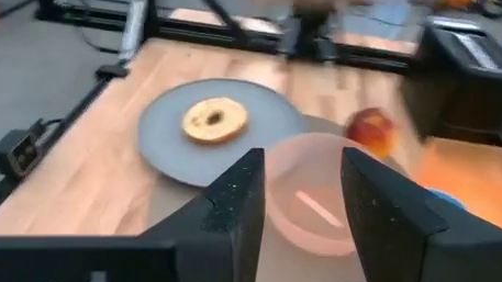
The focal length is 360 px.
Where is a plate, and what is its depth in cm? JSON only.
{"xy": [168, 135], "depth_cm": 55.5}
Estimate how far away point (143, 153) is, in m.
0.508
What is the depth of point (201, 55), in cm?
78.3
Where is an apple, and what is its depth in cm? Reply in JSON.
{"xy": [370, 128], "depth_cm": 51.6}
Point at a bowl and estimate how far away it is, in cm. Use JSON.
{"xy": [302, 202], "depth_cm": 48.3}
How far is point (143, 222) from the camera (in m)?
0.440
